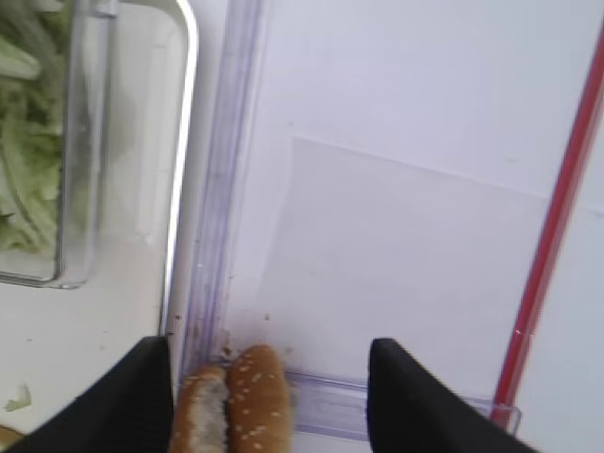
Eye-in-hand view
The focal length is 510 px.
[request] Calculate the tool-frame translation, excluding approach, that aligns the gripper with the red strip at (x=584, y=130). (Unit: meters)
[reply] right: 0.149 meters and up: 0.031 meters
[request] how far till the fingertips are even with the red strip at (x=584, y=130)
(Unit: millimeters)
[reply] about 146 millimeters
